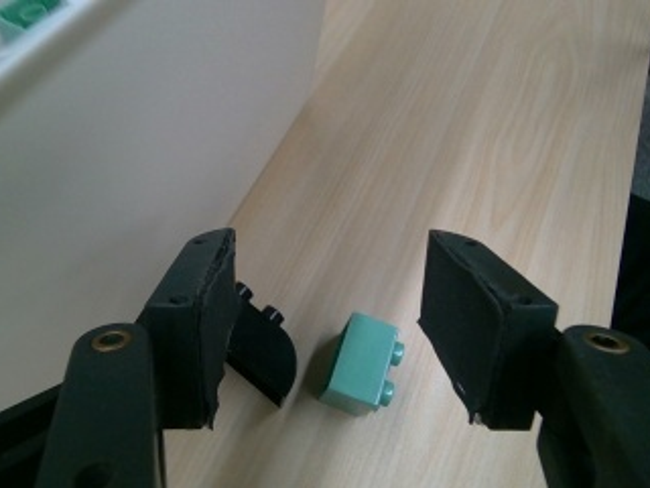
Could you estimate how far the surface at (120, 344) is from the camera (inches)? 2.7 inches
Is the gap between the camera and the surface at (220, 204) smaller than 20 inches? yes
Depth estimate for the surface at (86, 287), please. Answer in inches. 3.8 inches
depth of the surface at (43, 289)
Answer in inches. 3.3 inches
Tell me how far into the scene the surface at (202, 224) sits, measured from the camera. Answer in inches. 6.9 inches
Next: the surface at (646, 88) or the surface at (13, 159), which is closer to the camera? the surface at (13, 159)
